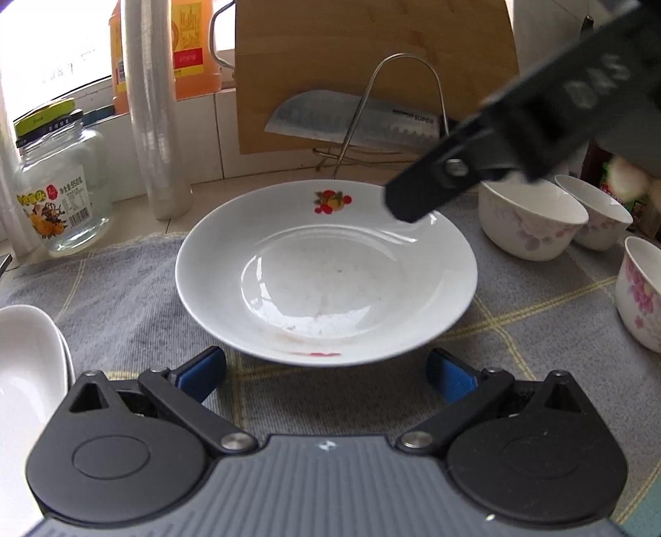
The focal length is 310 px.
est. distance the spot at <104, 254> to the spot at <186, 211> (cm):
9.8
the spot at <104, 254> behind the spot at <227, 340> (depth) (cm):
10.5
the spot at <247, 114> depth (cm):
24.5
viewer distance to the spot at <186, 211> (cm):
29.1
